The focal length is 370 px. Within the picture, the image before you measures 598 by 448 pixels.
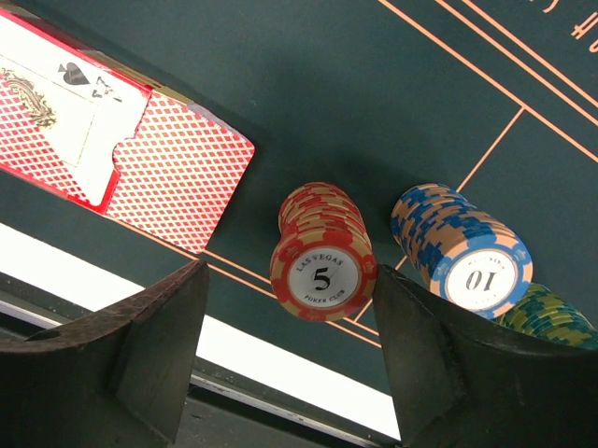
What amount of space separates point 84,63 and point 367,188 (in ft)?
0.459

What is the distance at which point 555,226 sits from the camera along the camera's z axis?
0.675 ft

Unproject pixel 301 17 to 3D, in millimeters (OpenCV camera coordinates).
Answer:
(2, -91, 161)

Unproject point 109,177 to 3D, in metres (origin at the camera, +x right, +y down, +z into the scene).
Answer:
(-0.085, -0.021, 0.167)

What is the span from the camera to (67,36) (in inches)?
6.15

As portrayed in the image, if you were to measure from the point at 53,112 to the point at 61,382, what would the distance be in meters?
0.139

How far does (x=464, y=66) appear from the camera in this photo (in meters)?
0.171

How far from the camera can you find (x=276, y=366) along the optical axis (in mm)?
243

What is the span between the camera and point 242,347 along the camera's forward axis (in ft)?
0.775

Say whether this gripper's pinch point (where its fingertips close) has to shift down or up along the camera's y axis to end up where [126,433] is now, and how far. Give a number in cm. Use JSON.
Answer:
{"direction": "down", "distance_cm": 2.7}

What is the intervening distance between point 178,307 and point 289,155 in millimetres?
102

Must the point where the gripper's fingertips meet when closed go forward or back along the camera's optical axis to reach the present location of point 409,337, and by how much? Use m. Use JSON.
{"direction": "back", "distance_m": 0.050}

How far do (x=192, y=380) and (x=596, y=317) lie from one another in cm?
27.1

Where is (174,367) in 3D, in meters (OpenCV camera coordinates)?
(-0.036, 0.042, 0.107)

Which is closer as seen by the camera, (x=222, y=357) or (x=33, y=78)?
(x=33, y=78)

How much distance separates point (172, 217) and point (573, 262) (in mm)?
229

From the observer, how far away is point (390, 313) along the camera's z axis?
12.0 centimetres

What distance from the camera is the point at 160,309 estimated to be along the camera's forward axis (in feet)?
0.310

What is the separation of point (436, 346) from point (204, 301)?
9.1 cm

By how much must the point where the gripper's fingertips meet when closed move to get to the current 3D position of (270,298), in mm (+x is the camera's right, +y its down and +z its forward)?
(-13, 26, 71)

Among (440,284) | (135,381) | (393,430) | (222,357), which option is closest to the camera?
(135,381)

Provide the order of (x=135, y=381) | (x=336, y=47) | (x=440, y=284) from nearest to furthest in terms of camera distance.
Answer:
(x=135, y=381) < (x=440, y=284) < (x=336, y=47)

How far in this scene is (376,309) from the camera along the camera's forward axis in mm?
140

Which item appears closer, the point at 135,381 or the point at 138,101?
the point at 135,381

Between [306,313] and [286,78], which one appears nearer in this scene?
[306,313]

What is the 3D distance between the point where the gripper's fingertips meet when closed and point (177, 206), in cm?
6.5

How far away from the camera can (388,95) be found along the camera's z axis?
17.6 cm
